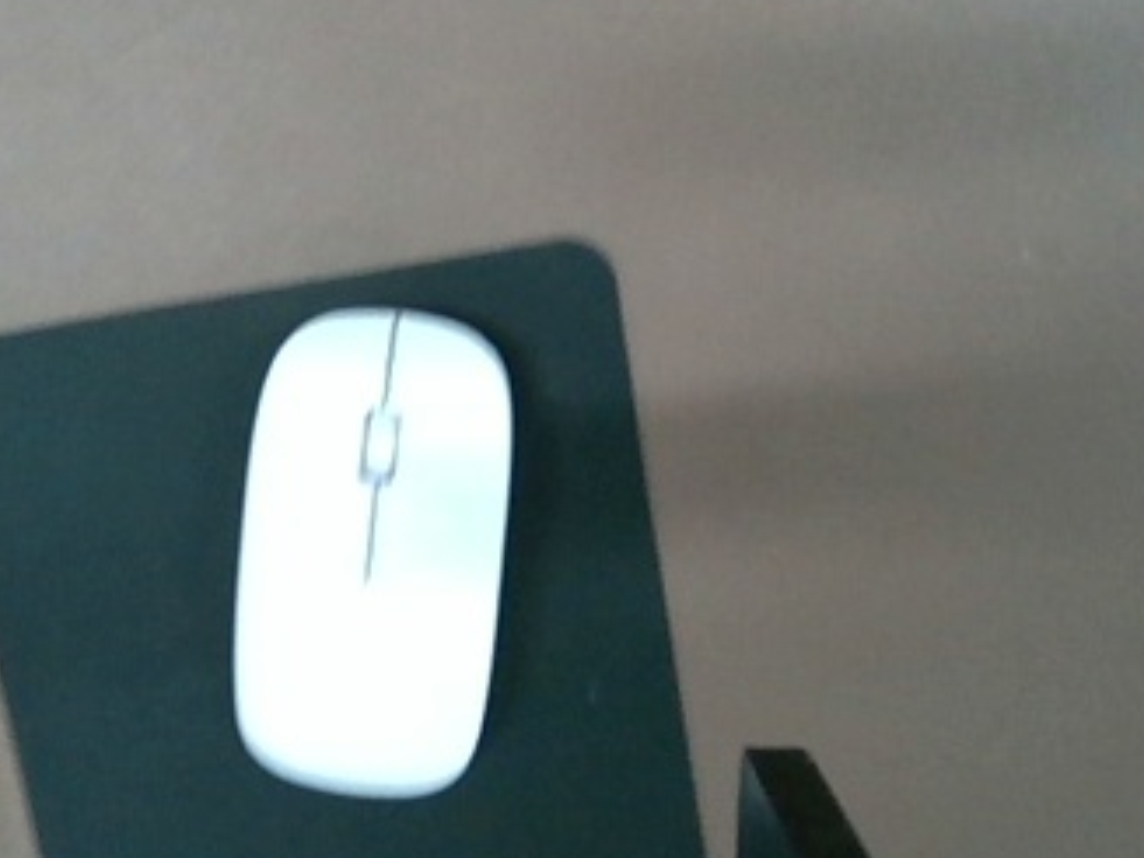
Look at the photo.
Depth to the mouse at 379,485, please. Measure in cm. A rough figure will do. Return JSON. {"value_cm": 30}
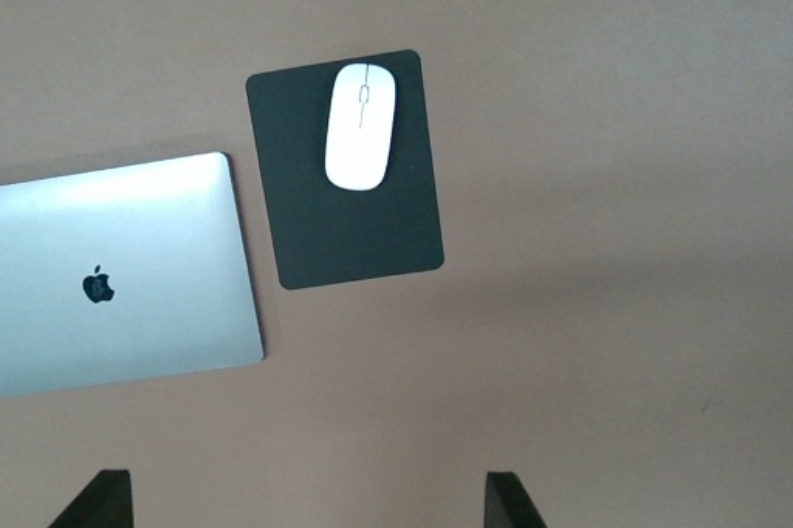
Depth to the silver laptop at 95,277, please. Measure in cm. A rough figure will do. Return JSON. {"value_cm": 59}
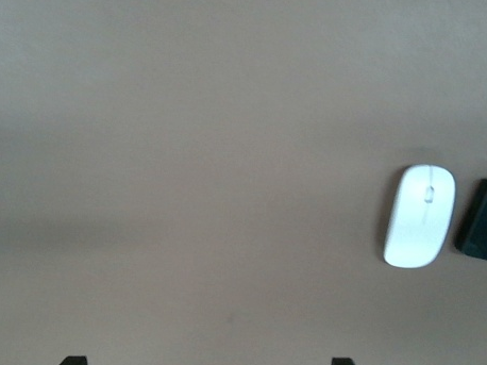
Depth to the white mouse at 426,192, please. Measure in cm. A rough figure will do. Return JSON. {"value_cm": 41}
